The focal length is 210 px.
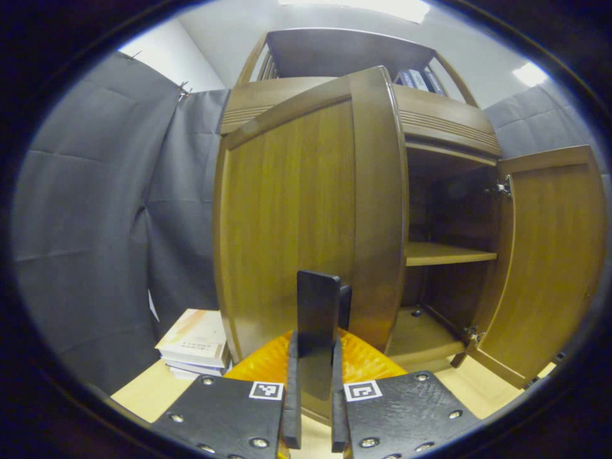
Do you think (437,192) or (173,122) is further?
(173,122)

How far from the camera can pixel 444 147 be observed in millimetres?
314

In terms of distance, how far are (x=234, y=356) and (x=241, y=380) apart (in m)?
0.381

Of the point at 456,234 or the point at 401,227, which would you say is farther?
the point at 456,234

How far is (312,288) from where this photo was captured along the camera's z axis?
4.21 inches

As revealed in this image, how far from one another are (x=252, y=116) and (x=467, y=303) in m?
0.705

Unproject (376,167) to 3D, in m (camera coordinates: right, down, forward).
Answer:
(0.050, -0.050, 0.133)

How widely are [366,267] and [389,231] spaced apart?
34 mm

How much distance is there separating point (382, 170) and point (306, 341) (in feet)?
0.448

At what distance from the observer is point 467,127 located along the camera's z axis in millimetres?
288

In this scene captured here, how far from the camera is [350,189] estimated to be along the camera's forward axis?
0.148 metres

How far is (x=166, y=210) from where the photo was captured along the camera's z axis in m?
0.819

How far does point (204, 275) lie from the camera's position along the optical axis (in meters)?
0.879

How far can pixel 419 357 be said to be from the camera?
353 millimetres

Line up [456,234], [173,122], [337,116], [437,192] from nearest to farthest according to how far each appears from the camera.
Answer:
1. [337,116]
2. [456,234]
3. [437,192]
4. [173,122]

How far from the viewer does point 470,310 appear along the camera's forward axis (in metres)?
0.358

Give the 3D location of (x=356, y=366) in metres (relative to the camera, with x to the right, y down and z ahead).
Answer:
(0.024, 0.077, 0.077)

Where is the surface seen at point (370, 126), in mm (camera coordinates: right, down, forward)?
(49, -90, 132)

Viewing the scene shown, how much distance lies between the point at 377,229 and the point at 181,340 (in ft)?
1.906

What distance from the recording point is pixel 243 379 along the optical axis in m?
0.069

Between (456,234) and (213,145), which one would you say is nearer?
(456,234)

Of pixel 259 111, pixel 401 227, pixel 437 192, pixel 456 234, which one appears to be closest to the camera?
pixel 401 227

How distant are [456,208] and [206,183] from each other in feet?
3.406
